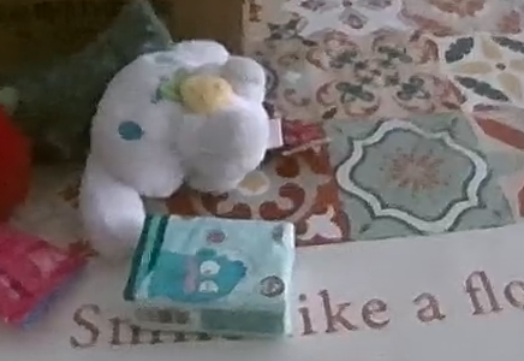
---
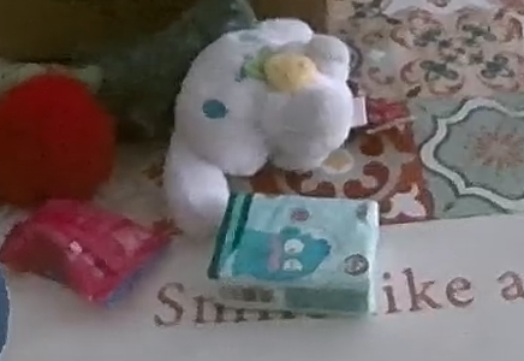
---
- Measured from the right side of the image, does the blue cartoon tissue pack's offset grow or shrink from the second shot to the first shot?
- grow
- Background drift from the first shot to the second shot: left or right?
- right
